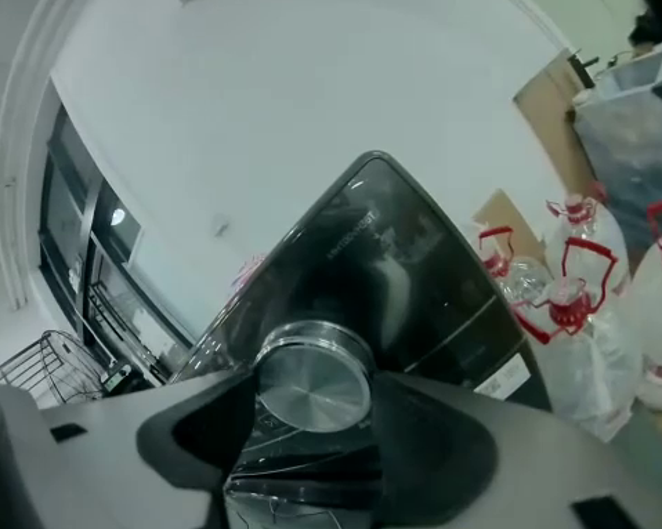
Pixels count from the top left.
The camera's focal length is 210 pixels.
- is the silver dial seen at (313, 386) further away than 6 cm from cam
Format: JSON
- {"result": true}
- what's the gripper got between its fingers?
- a round silver knob
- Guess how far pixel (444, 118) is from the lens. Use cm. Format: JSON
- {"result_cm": 65.1}
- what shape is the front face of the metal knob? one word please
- round
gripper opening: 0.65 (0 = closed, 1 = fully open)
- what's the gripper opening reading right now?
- 0.65
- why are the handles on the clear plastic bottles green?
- they're not green, they're red
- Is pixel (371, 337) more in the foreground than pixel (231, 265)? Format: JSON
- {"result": true}
